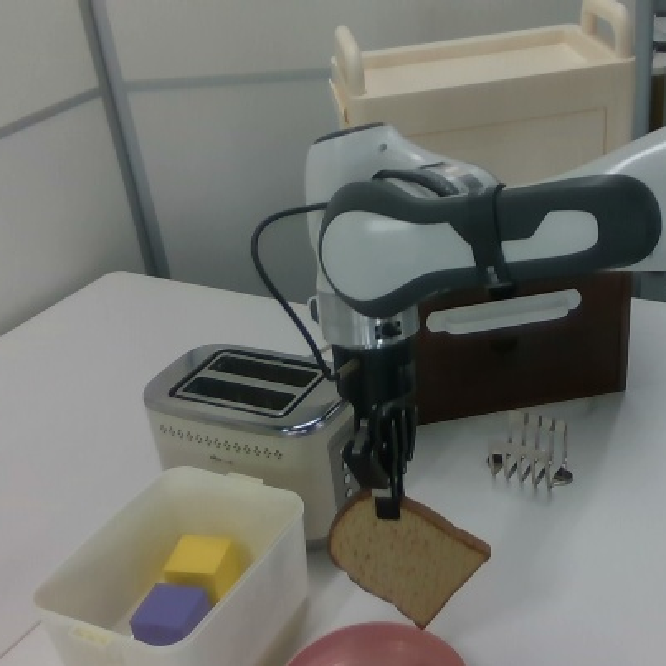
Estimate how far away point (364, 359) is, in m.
0.878
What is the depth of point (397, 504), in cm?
95.0
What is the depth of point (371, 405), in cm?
89.1
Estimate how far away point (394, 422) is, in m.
0.912
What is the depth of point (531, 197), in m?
0.660
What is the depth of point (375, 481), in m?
0.920
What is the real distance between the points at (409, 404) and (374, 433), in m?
0.093
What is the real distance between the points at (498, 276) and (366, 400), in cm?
24.0
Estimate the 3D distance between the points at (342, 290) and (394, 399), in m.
0.175
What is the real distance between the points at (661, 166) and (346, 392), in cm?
36.6
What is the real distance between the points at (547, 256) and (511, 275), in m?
0.030
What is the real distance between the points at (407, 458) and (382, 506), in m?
0.054
